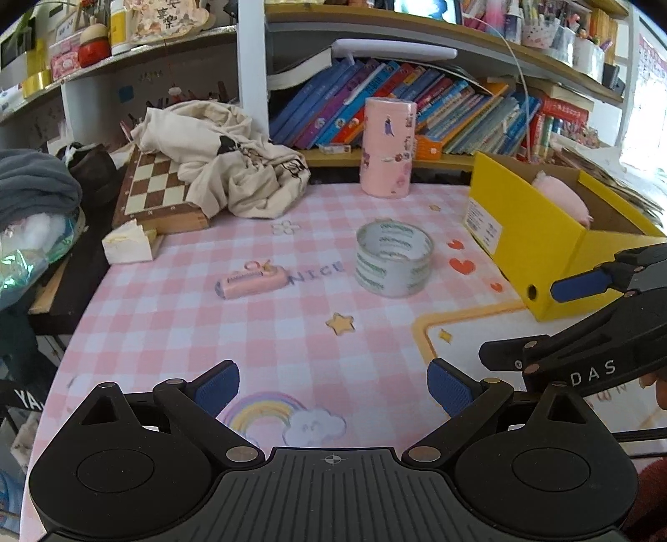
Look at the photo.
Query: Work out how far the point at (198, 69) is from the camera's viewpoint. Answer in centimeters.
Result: The camera is 57.7 cm from the point at (198, 69).
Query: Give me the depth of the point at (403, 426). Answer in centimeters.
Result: Roughly 20.7 cm from the viewpoint.
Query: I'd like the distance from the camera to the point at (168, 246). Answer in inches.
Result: Somewhere near 15.0 in.
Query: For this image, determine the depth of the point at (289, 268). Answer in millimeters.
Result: Close to 348 mm.
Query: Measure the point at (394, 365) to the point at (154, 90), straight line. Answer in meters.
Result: They're about 0.836 m apart.
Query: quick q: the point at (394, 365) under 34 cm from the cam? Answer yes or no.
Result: yes
